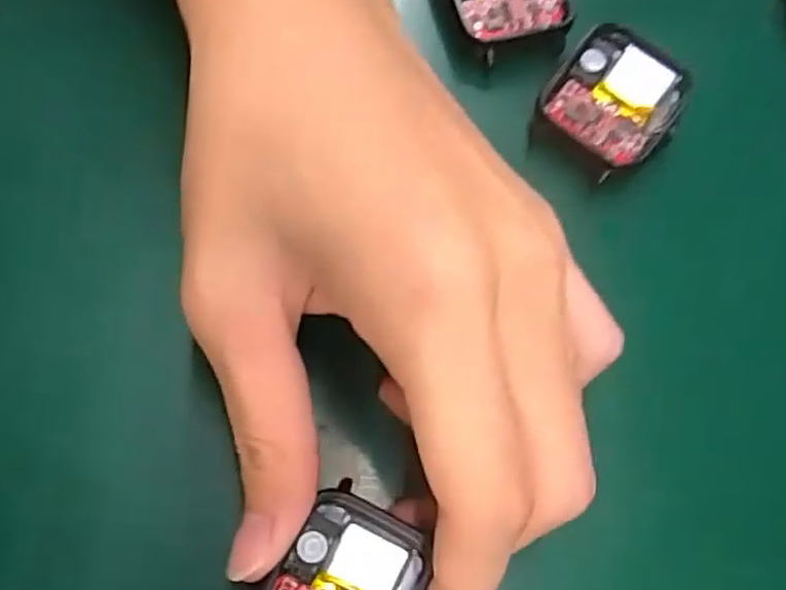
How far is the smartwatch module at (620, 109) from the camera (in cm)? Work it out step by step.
Edge pixels: (658, 49), (578, 152)
Real size ≈ 3.9 cm
Size in pixels = √((658 - 578)² + (152 - 49)²) = 130 px
Focal length ≈ 700 px
Distance = focal length × real size / size in pixels = 700 × 3.9 / 130 = 21.0 cm
